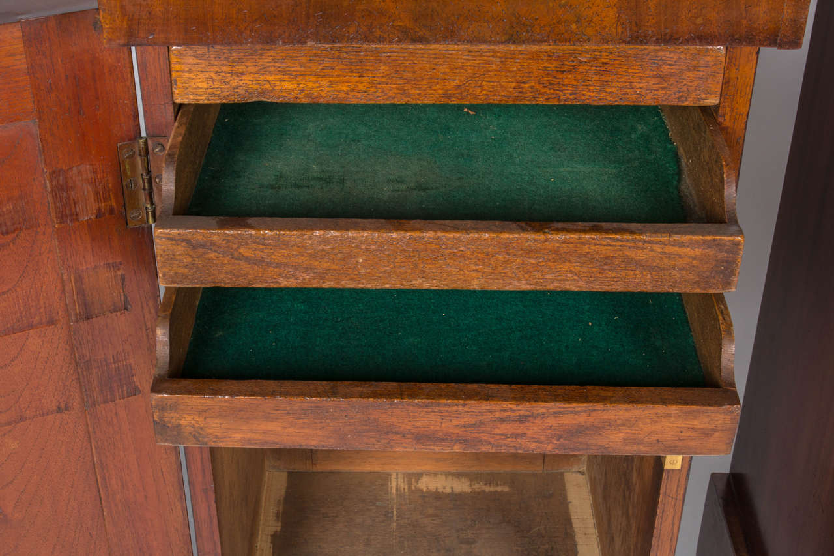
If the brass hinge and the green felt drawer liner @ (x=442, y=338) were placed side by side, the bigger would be the green felt drawer liner.
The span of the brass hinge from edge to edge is 0.031 metres.
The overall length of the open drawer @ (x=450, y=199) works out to 0.429 metres.
